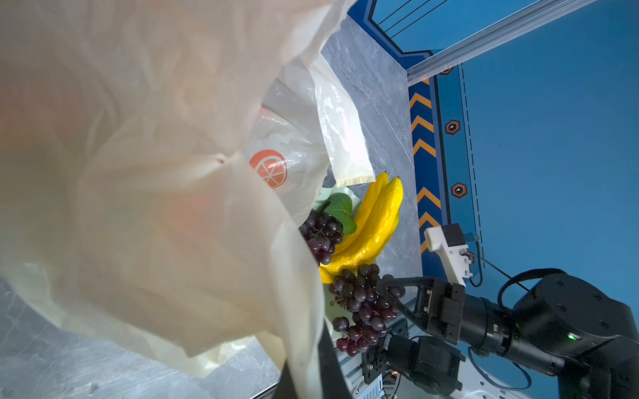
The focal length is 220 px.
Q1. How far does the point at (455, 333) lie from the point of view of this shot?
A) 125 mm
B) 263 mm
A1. B

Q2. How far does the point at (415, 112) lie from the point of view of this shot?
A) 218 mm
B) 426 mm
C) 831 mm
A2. C

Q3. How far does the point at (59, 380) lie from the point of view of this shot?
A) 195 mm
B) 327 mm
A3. A

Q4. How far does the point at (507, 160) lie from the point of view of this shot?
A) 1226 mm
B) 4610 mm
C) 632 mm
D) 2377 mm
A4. C

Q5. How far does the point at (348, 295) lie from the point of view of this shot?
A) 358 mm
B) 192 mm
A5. A

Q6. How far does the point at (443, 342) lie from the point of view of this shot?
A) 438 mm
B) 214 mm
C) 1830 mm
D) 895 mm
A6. A

